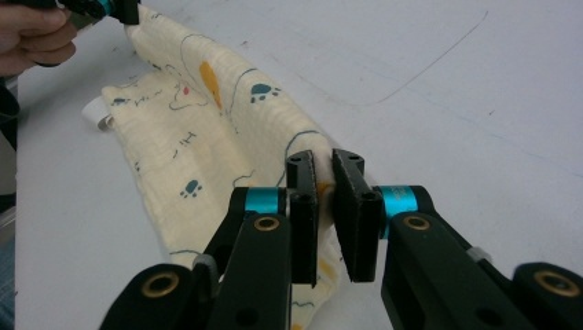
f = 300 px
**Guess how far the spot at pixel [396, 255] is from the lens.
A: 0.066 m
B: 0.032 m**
A

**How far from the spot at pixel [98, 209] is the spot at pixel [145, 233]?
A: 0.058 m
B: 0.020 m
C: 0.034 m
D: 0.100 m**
A

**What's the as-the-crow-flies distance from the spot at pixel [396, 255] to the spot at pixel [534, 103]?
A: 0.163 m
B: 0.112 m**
A

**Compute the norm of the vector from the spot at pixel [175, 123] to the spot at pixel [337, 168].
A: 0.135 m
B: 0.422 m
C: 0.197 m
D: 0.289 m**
C

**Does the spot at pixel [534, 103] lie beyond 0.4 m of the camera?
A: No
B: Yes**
A

